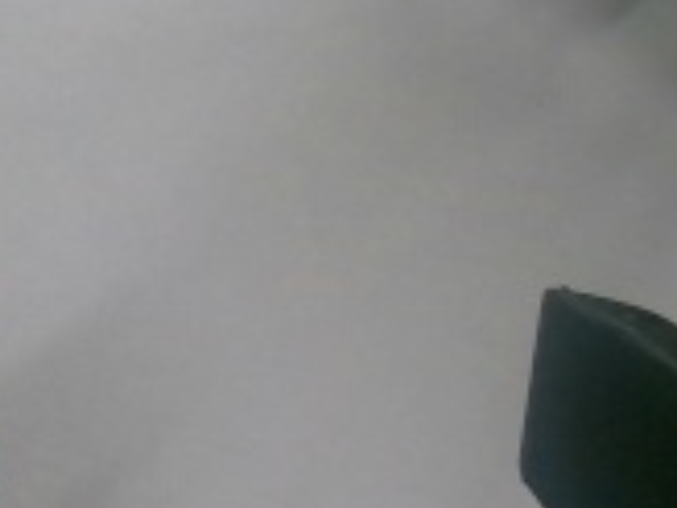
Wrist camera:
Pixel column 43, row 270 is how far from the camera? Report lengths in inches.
6.9
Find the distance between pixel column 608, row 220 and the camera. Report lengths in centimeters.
27.9
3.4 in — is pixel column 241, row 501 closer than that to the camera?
No
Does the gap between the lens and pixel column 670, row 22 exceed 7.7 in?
Yes
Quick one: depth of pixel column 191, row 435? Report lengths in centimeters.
17.1
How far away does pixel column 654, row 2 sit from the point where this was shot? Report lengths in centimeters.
37.4
